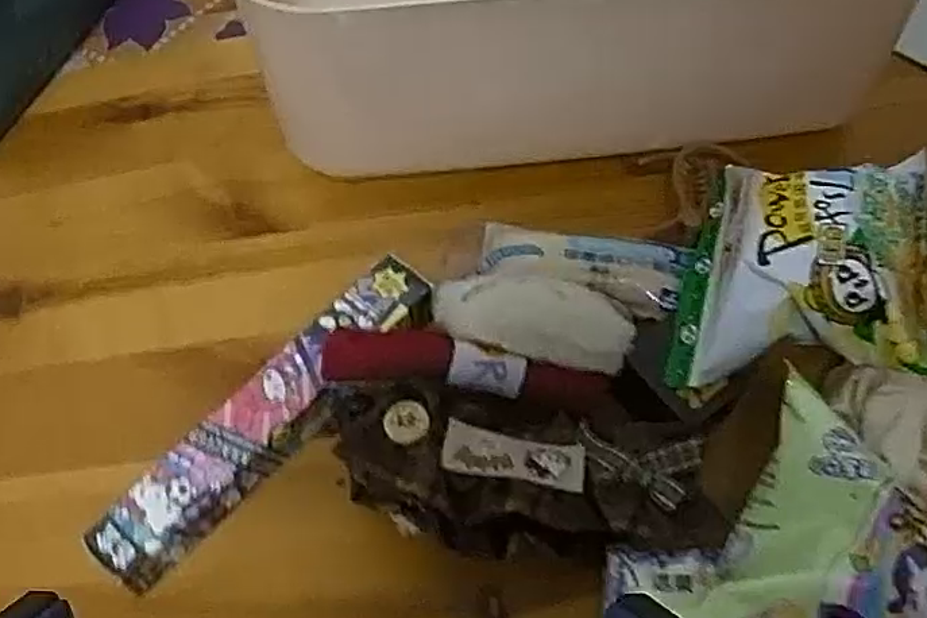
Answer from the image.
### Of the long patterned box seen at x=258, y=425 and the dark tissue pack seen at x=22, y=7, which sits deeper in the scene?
the dark tissue pack

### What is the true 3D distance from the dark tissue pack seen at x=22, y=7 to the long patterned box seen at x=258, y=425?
approximately 25.7 cm

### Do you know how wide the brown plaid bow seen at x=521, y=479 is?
approximately 5.0 cm

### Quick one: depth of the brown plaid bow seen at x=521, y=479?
approximately 33.2 cm

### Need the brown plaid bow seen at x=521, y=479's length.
approximately 13.2 cm

